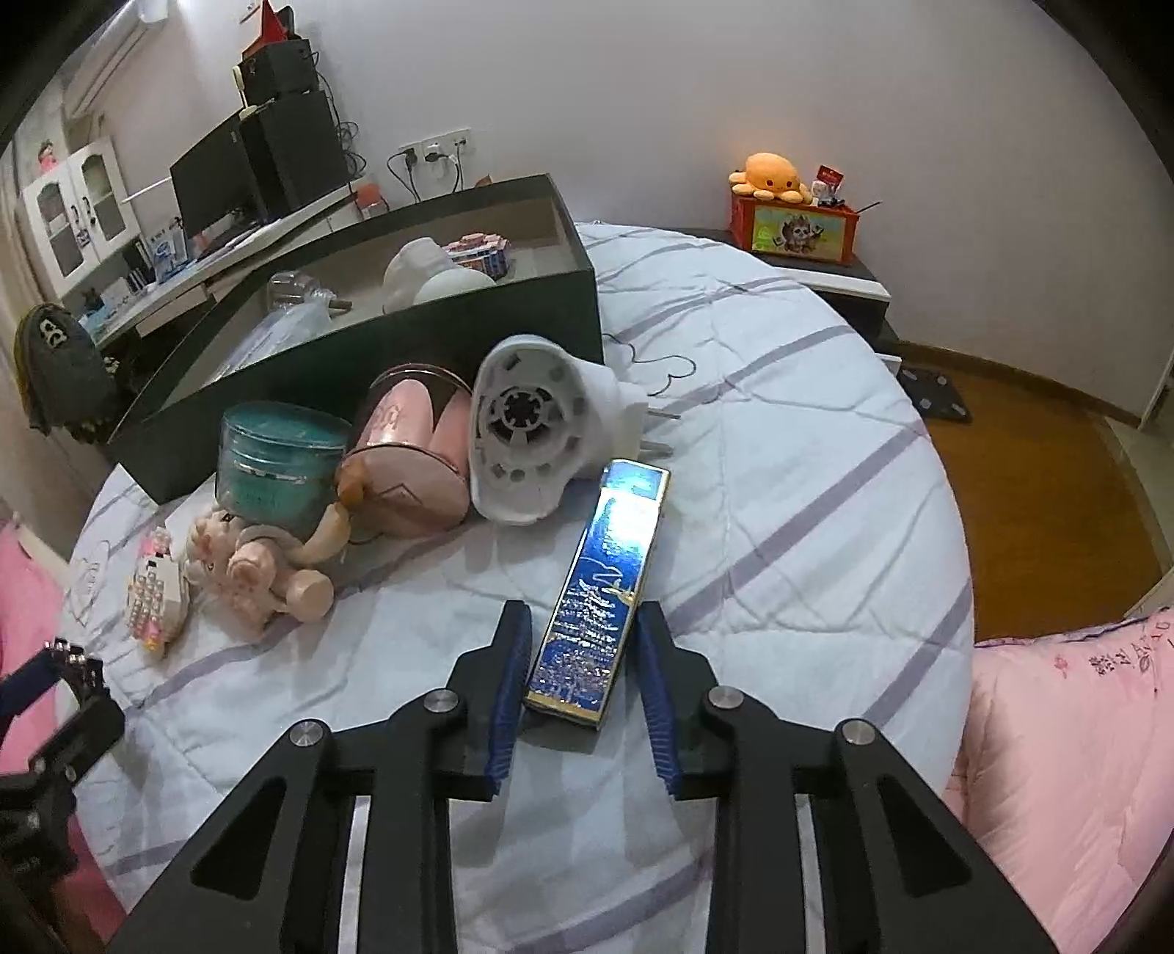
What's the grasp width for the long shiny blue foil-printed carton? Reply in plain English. Maybe 1.9 cm.
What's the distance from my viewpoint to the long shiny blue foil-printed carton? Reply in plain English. That's 11.3 cm.
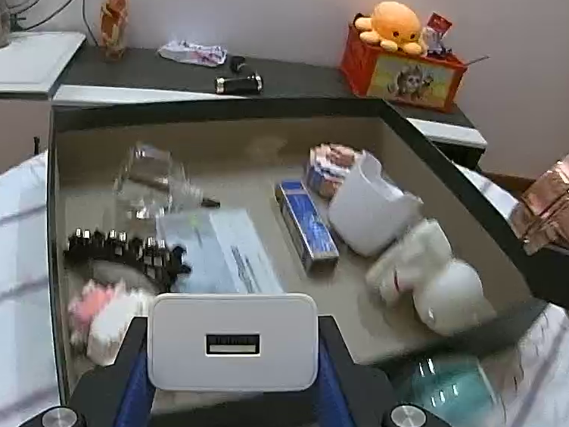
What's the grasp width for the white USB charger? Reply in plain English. Maybe 2.2 cm.
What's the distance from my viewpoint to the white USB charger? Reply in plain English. That's 9.8 cm.
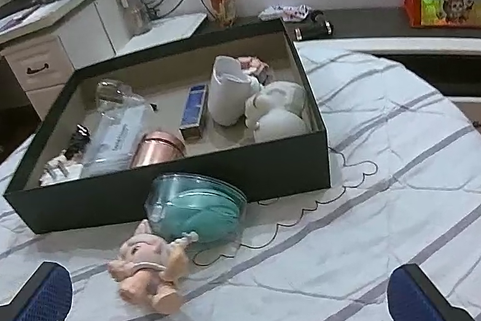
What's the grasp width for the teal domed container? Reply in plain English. Maybe 4.1 cm.
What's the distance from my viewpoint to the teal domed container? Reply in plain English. That's 24.9 cm.
